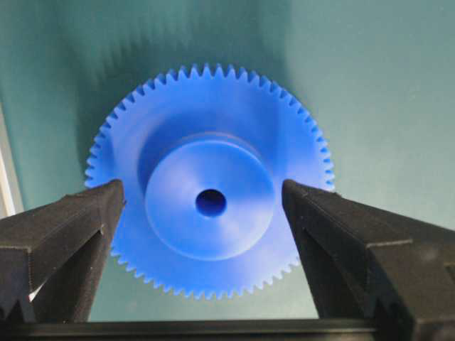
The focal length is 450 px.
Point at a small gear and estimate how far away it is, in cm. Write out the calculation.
Location: (210, 192)
Endpoints: (155, 287), (256, 74)
Apparent size = sqrt((256 - 155)^2 + (287 - 74)^2) = 236 px
Real size ≈ 10.2 cm
Distance from the camera = focal length * real size / apparent size = 450 * 10.2 / 236 = 19.4 cm
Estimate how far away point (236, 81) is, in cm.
17.5
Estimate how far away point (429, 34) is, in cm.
18.3
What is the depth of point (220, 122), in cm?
17.8
